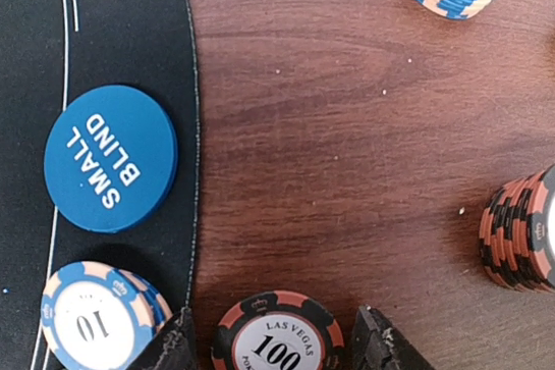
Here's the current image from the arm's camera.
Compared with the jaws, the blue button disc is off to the left.
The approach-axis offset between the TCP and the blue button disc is 1.1 inches.
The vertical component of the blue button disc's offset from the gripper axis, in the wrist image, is 1.7 inches up.
